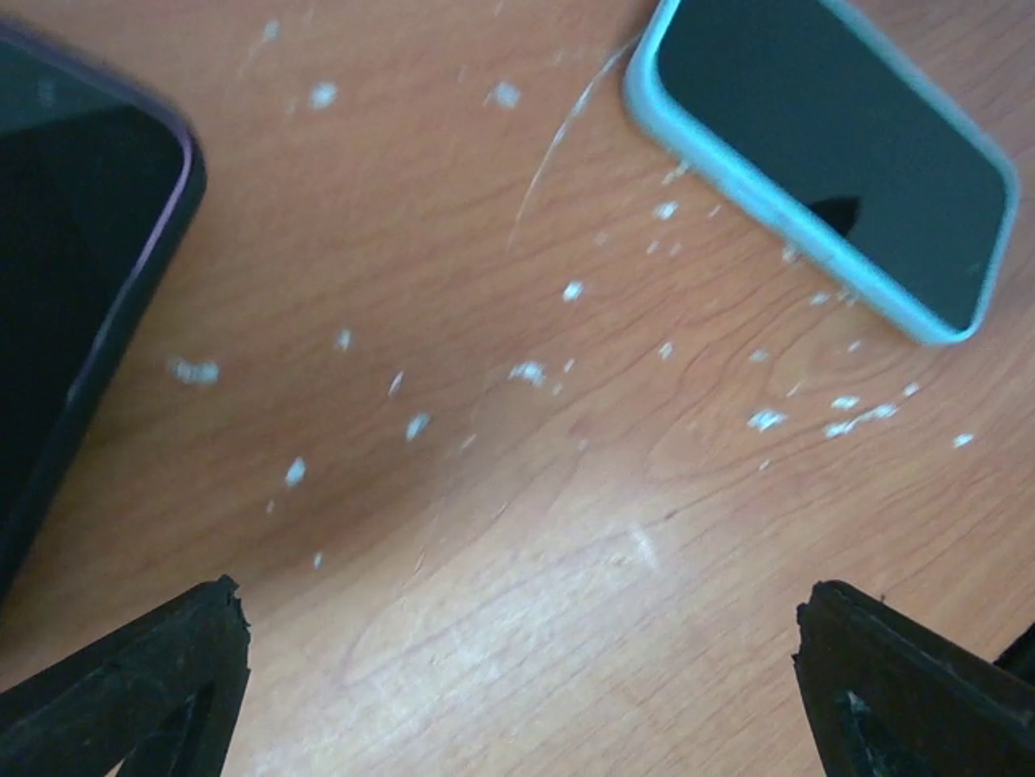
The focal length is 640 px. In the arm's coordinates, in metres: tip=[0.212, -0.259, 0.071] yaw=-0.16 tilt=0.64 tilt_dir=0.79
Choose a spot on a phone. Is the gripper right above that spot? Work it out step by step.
Phone: pixel (781, 97)
Where the gripper would land: (415, 551)
Gap right in the image ≈ 0.109 m
Gap up in the image ≈ 0.131 m
Image right, in the arm's axes = (cos(yaw), sin(yaw)) = (cos(-0.16), sin(-0.16)) = (0.987, -0.159)
Image up, in the arm's axes = (-sin(yaw), cos(yaw)) = (0.159, 0.987)
Move = gap right × image right + gap up × image up = 0.109 × (0.987, -0.159) + 0.131 × (0.159, 0.987) = (0.128, 0.112) m
Goal = tip + move = (0.212, -0.259) + (0.128, 0.112) = (0.340, -0.147) m
Distance to move = √(0.128² + 0.112²) = 0.170 m
Lined up (within 0.02 m)? 0.170 ≥ 0.02, so no
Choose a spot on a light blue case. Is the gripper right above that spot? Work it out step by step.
Light blue case: pixel (659, 114)
Where the gripper would land: (415, 551)
Gap right in the image ≈ 0.064 m
Gap up in the image ≈ 0.118 m
Image right, in the arm's axes = (cos(yaw), sin(yaw)) = (cos(-0.16), sin(-0.16)) = (0.987, -0.159)
Image up, in the arm's axes = (-sin(yaw), cos(yaw)) = (0.159, 0.987)
Move = gap right × image right + gap up × image up = 0.064 × (0.987, -0.159) + 0.118 × (0.159, 0.987) = (0.082, 0.106) m
Goal = tip + move = (0.212, -0.259) + (0.082, 0.106) = (0.294, -0.153) m
Distance to move = √(0.082² + 0.106²) = 0.134 m
Lined up (within 0.02 m)? 0.134 ≥ 0.02, so no
